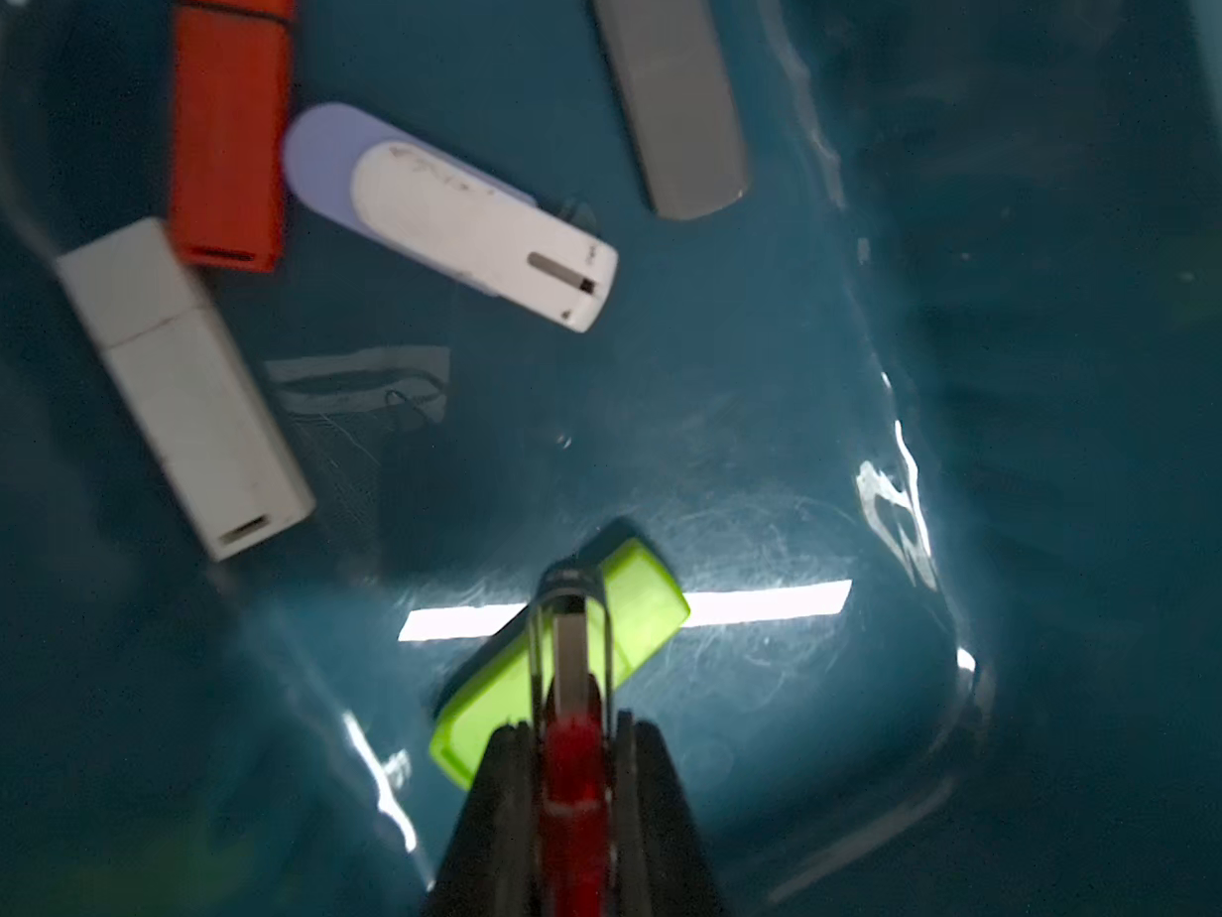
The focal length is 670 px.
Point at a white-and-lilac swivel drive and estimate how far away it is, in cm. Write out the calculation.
Position in the image: (459, 225)
Endpoints: (286, 135), (608, 296)
Apparent size = sqrt((608 - 286)^2 + (296 - 135)^2) = 360 px
Physical size ≈ 6.1 cm
Distance = focal length * physical size / apparent size = 670 * 6.1 / 360 = 11.4 cm
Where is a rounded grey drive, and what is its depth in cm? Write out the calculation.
Position in the image: (661, 40)
Endpoints: (606, 56), (714, 26)
Apparent size = sqrt((714 - 606)^2 + (56 - 26)^2) = 112 px
Physical size ≈ 2.0 cm
Distance = focal length * physical size / apparent size = 670 * 2.0 / 112 = 12.0 cm
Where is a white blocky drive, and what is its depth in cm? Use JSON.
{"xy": [182, 389], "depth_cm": 11.5}
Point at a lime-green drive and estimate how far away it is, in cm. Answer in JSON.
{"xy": [640, 605], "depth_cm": 13.4}
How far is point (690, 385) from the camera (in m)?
0.13
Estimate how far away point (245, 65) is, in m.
0.11
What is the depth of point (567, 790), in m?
0.08
